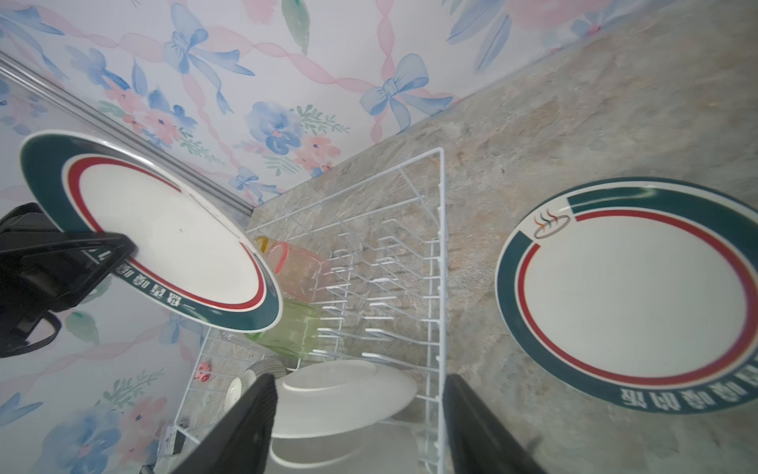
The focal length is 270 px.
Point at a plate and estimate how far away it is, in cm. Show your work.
Position in the image: (625, 277)
Edge pixels: (626, 179), (626, 407)
Apparent size = 407 − 179 = 228 px
Physical size ≈ 17.9 cm
Distance = focal length × physical size ÷ apparent size = 270 × 17.9 ÷ 228 = 21.2 cm
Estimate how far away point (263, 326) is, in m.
0.215
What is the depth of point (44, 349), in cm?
58.5
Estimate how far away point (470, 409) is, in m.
0.073
